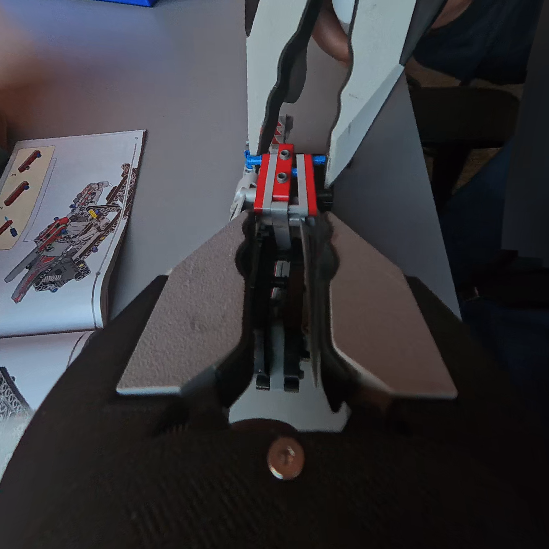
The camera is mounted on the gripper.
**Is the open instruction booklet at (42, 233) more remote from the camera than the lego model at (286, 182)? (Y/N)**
Y

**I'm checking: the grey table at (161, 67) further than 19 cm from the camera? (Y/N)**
Y

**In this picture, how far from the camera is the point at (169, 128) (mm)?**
Approx. 292 mm

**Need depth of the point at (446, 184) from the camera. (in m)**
Approx. 0.452 m

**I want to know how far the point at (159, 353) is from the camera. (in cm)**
Approx. 7.5 cm

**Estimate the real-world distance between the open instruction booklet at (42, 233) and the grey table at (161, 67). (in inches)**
Approx. 8.6 in

